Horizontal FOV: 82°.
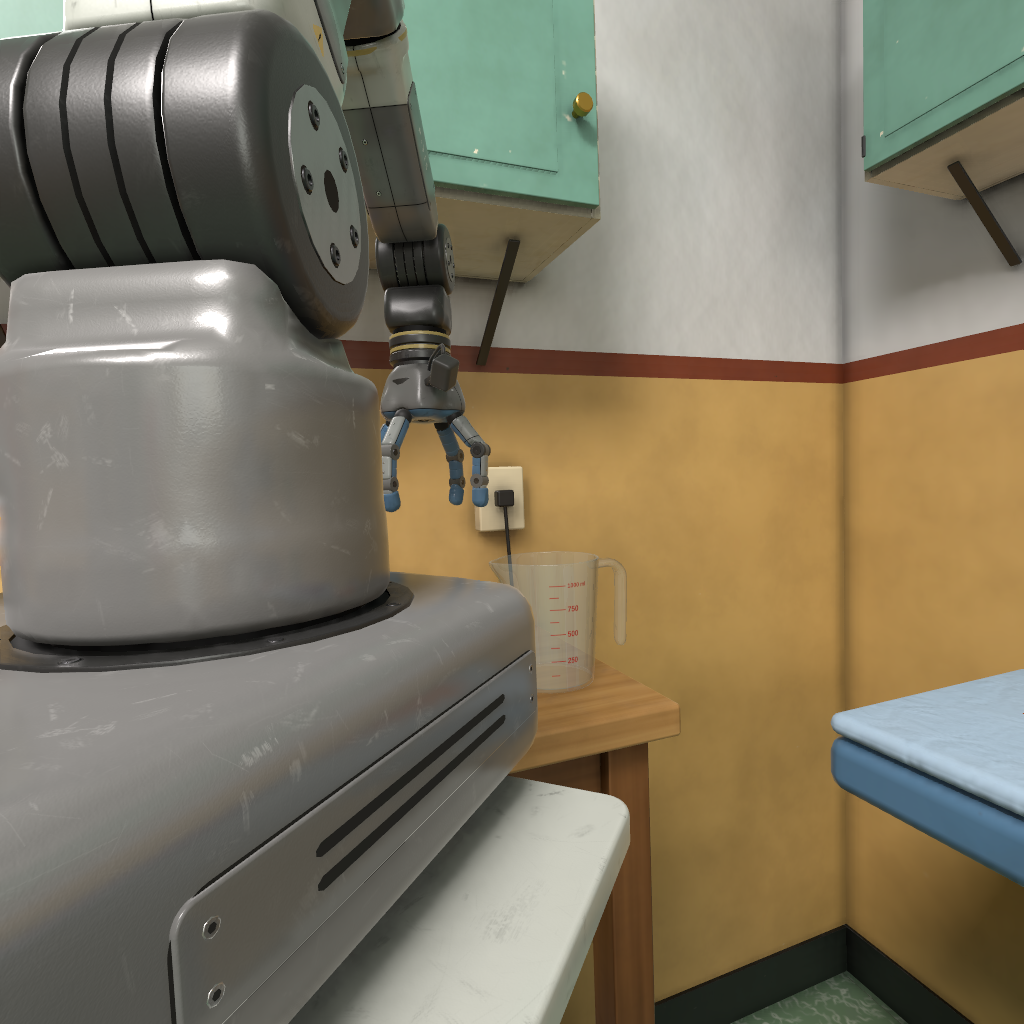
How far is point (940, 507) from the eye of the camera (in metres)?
1.029

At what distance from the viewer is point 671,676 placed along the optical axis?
1.072 meters

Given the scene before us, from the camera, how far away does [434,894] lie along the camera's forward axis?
0.191 metres

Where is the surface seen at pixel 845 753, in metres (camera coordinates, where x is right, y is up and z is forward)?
(0.291, -0.211, 0.511)

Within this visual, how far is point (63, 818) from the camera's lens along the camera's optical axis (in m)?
0.093

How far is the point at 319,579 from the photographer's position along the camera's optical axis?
0.190 meters

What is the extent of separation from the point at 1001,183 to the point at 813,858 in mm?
1280

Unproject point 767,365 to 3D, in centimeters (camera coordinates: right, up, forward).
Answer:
(49.1, 28.2, 112.4)

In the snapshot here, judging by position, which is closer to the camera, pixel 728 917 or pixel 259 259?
pixel 259 259

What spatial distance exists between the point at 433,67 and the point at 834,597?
115.4cm

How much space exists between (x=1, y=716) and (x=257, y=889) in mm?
68

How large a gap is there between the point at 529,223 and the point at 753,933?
135.7cm

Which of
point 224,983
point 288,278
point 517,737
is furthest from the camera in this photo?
point 517,737

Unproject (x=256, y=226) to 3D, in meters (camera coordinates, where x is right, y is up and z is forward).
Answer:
(-0.077, 0.086, 0.177)

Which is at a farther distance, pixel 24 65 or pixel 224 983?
pixel 24 65

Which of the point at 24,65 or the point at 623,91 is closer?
the point at 24,65

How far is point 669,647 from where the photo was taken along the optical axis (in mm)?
1068

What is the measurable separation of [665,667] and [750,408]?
51.4cm

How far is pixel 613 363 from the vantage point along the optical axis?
1.005m

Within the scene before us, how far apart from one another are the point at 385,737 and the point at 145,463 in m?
0.102

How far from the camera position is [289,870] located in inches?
4.93

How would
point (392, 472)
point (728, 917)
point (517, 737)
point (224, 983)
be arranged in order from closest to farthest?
point (224, 983), point (517, 737), point (392, 472), point (728, 917)

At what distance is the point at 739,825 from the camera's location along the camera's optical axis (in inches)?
44.99
